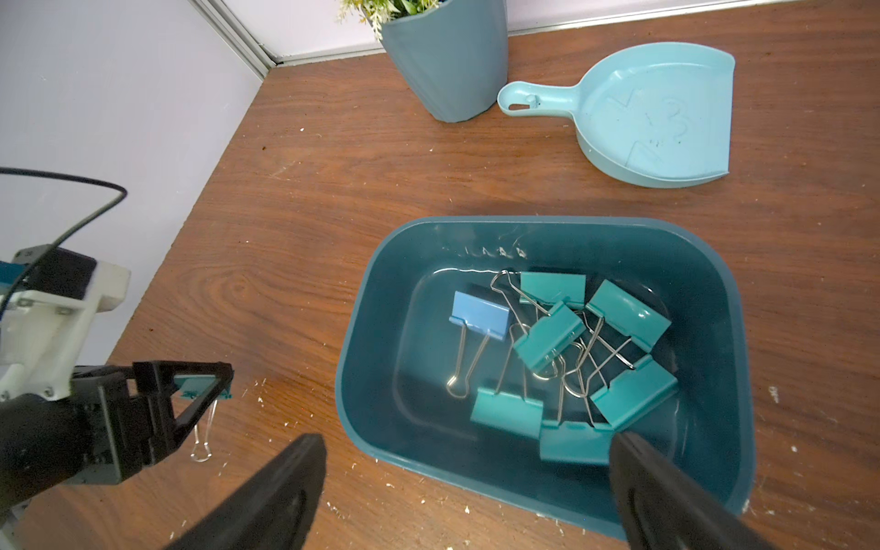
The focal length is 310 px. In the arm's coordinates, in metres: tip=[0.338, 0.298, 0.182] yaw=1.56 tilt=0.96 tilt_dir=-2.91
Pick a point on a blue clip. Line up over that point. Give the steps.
Blue clip: pixel (478, 319)
Going straight down, the gripper lands at: (517, 445)
Gap right in the image ≈ -0.024 m
Gap up in the image ≈ 0.090 m
Image right, in the arm's axes = (cos(yaw), sin(yaw)) = (cos(1.56), sin(1.56)) = (0.011, 1.000)
Image up, in the arm's axes = (-sin(yaw), cos(yaw)) = (-1.000, 0.011)
Move = gap right · image right + gap up · image up = -0.024 · (0.011, 1.000) + 0.090 · (-1.000, 0.011) = (-0.090, -0.023) m
Target = tip + move = (0.338, 0.298) + (-0.090, -0.023) = (0.248, 0.275) m
Distance to move = √((-0.090)² + (-0.023)²) = 0.093 m
Lined up before moving (within 0.02 m)? 0.093 ≥ 0.02, so no
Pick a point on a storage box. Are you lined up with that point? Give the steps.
Storage box: pixel (524, 222)
Going straight down, the gripper lands at: (517, 445)
Gap right in the image ≈ 0.025 m
Gap up in the image ≈ 0.135 m
Image right, in the arm's axes = (cos(yaw), sin(yaw)) = (cos(1.56), sin(1.56)) = (0.011, 1.000)
Image up, in the arm's axes = (-sin(yaw), cos(yaw)) = (-1.000, 0.011)
Move = gap right · image right + gap up · image up = 0.025 · (0.011, 1.000) + 0.135 · (-1.000, 0.011) = (-0.135, 0.026) m
Target = tip + move = (0.338, 0.298) + (-0.135, 0.026) = (0.203, 0.324) m
Distance to move = √((-0.135)² + 0.026²) = 0.137 m
Lined up (within 0.02 m)? 0.137 ≥ 0.02, so no
